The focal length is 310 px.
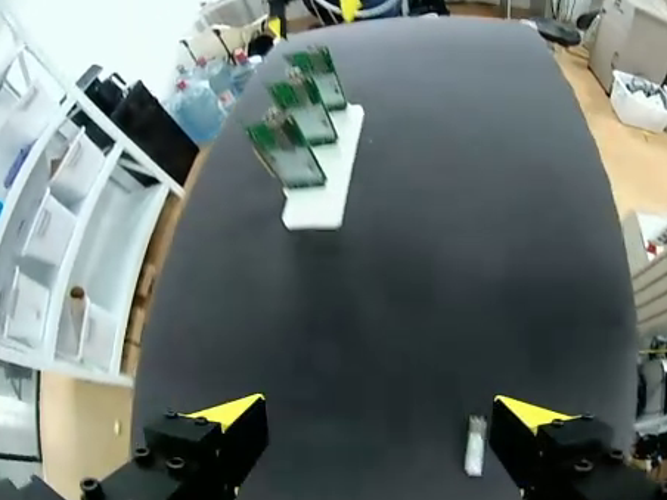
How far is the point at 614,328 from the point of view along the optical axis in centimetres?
22.6

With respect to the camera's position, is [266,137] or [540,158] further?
[540,158]

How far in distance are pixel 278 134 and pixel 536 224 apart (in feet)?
1.005

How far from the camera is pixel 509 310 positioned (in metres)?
0.279

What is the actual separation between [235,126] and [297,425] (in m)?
0.549

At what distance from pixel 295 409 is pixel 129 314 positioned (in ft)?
5.122

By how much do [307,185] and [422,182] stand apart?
145mm

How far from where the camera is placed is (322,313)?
343 mm

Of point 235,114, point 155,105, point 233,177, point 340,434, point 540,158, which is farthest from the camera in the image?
point 155,105

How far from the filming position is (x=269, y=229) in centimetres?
42.3

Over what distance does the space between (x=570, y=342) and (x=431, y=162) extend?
0.930ft

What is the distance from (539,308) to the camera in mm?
268

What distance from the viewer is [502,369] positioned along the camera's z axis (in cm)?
25.5

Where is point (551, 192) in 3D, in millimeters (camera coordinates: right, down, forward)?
(272, -83, 321)

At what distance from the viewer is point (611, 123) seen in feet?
3.616

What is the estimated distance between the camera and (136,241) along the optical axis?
1.496 m

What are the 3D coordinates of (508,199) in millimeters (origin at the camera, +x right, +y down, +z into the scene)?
(211, -67, 335)

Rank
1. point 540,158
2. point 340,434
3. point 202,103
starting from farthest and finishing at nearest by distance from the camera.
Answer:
point 202,103, point 540,158, point 340,434

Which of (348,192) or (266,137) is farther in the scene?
(348,192)

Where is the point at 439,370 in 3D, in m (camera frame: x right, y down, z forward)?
(0.102, 0.118, 0.276)

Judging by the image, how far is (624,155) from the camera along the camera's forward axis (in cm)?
100.2

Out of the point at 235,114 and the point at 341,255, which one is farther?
the point at 235,114

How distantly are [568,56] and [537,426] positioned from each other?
8.464 feet
